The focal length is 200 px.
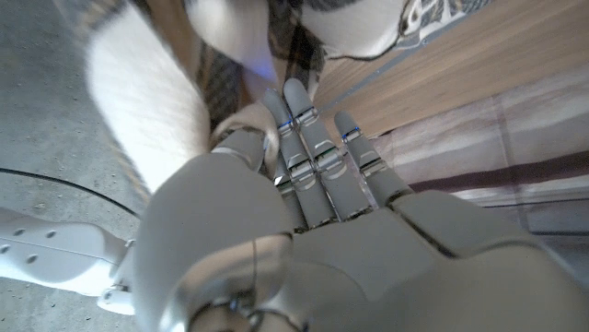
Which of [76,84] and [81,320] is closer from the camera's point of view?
[81,320]

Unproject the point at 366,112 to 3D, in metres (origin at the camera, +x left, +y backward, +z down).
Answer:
(-0.199, -0.533, -0.139)

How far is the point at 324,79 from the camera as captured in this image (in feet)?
1.334

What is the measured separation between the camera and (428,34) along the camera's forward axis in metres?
0.298

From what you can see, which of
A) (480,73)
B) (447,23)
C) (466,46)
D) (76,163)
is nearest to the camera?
(447,23)

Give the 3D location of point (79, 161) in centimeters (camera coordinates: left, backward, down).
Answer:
(61.1, -59.4, -2.5)

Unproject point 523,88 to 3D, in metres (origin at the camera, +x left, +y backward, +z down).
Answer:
(-0.451, -0.397, -0.148)

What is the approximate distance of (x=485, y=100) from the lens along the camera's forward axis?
1.461 ft

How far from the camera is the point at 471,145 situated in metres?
0.453

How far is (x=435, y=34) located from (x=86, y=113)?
0.892 meters

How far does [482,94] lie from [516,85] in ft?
0.159

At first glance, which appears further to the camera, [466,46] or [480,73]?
[480,73]

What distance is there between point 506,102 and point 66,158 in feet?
3.573

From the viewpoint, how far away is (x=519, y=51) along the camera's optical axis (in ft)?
1.049

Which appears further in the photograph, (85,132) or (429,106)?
(85,132)

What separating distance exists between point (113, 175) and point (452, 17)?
0.857 m

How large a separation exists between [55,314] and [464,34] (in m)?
1.018

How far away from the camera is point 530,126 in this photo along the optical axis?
37.9 centimetres

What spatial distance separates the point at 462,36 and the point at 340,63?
0.574ft

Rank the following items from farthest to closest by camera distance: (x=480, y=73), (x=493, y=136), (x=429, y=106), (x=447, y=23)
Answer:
(x=429, y=106), (x=493, y=136), (x=480, y=73), (x=447, y=23)

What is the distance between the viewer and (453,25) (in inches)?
11.09

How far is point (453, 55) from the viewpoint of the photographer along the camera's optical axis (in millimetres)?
335

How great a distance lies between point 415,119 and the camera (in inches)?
21.97
